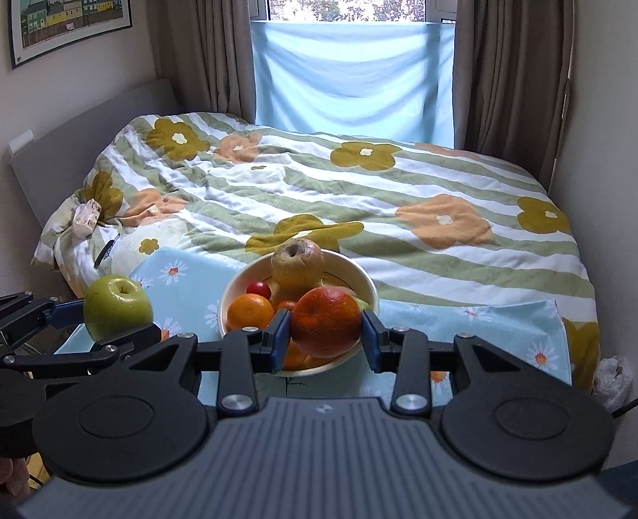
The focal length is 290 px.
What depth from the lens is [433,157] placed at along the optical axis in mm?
1090

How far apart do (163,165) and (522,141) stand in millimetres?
1641

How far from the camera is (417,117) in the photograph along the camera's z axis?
4.629 feet

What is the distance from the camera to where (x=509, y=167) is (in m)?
1.09

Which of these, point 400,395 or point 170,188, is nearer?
point 400,395

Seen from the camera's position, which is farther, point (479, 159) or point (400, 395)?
point (479, 159)

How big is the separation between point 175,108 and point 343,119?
1.02 m

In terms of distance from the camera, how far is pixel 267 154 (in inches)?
46.46

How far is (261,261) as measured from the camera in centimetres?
41.8

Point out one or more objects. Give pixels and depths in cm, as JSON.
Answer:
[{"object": "bowl", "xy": [235, 288], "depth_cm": 38.8}, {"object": "russet fruit", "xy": [297, 266], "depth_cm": 36.4}, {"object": "daisy-print tablecloth", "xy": [459, 315], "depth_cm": 36.8}]

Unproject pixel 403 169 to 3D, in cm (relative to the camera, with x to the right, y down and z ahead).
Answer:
(29.4, -27.4, 102.6)

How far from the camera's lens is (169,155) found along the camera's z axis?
113.3 cm

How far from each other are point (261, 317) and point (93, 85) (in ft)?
5.12

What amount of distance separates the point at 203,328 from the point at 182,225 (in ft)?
1.99

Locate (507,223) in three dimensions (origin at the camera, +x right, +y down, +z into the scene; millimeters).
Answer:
(564, -66, 784)

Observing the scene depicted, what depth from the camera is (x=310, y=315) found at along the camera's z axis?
0.416 feet

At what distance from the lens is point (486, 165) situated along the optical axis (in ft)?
3.52
